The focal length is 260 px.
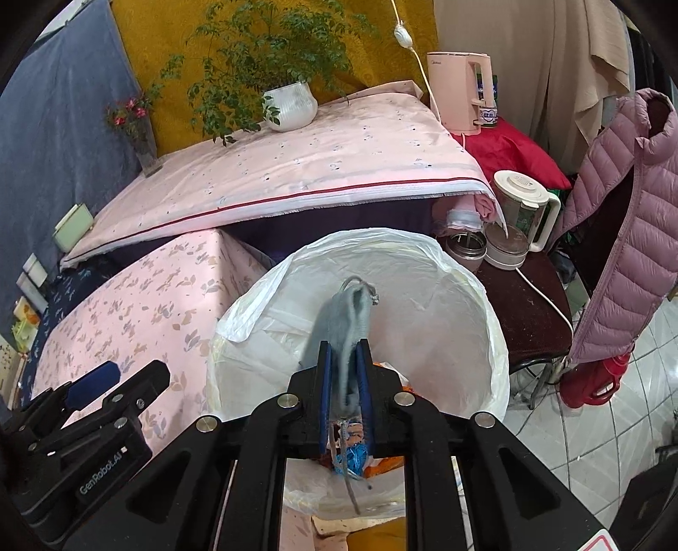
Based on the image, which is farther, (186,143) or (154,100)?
(186,143)

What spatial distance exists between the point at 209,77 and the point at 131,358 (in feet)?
2.14

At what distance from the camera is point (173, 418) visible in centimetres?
18.9

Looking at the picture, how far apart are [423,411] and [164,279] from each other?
407 millimetres

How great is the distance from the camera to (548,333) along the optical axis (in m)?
0.43

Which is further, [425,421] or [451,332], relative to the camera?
[451,332]

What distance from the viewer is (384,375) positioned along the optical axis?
93 millimetres

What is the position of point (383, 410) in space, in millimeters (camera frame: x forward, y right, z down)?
(75, 13, 40)

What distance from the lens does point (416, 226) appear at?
1.815ft

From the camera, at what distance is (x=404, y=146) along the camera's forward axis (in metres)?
0.41

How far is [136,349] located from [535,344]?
69.9 centimetres

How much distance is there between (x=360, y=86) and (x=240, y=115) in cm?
43.8

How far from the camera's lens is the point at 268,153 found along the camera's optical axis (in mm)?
529

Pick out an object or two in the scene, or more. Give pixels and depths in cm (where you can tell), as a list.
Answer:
- white plastic bag (445, 263): 23.2 cm
- blender jug (521, 208): 43.9 cm
- pink kettle (461, 93): 48.9 cm
- grey face mask (343, 313): 13.1 cm
- hanging pink jacket (626, 237)

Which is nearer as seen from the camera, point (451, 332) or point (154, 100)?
point (451, 332)

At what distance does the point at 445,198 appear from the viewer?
35.2 cm

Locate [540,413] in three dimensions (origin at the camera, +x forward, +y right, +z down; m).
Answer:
(0.660, 0.728, 0.469)

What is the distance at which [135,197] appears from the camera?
679 millimetres
